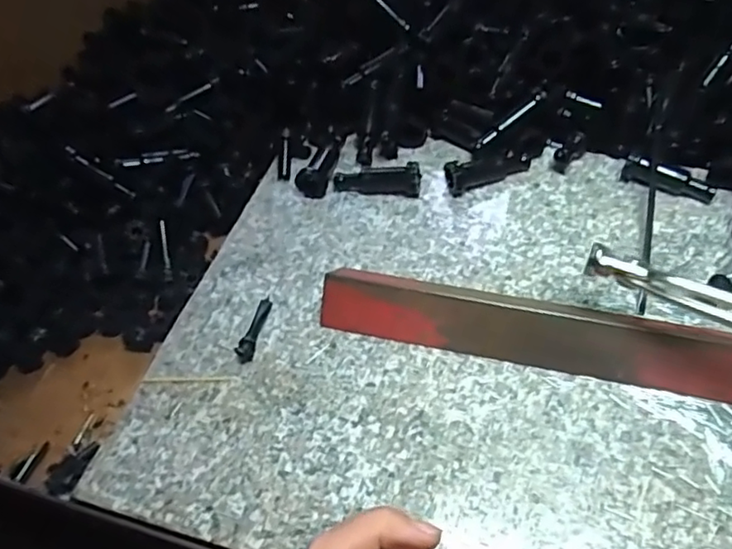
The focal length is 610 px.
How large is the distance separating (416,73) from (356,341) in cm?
22.9

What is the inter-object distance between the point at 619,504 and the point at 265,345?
23.7 centimetres

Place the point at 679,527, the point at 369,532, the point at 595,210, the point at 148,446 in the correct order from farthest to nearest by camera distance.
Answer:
the point at 595,210 > the point at 148,446 > the point at 679,527 > the point at 369,532

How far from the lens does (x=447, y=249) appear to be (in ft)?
1.453

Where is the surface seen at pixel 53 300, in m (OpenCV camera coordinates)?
(-0.229, 0.020, 0.472)

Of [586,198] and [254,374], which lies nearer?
[254,374]

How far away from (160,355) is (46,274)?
0.429 feet

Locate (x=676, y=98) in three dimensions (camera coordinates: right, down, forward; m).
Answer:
(0.237, -0.134, 0.452)

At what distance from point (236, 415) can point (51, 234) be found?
22.4 cm

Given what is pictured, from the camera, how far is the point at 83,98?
1.842 feet

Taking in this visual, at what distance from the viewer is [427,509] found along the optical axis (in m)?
0.332

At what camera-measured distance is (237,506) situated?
349 millimetres

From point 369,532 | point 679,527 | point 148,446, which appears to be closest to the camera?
point 369,532

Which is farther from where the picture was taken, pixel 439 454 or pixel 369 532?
pixel 439 454

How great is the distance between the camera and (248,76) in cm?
52.1

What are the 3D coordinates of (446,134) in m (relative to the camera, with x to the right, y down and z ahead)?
(0.068, -0.117, 0.511)

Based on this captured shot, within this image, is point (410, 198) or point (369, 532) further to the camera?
point (410, 198)

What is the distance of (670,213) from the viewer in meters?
0.438

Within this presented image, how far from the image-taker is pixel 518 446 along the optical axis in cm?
34.7

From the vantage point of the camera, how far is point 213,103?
0.540m

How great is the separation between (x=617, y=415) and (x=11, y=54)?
619mm

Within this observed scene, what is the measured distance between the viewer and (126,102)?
54.7 cm

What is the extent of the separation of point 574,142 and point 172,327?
330mm
